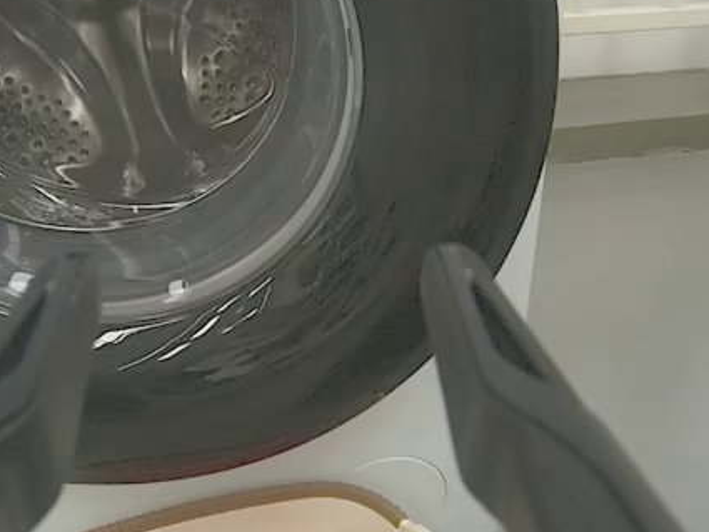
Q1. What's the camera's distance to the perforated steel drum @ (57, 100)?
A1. Estimated at 0.505 metres.

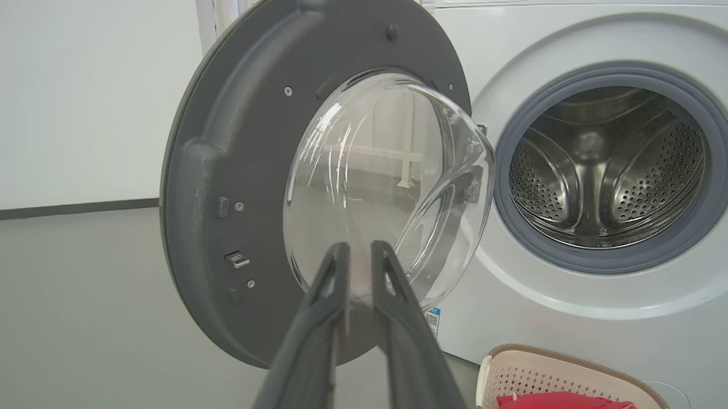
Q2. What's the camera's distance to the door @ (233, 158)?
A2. Estimated at 0.278 metres.

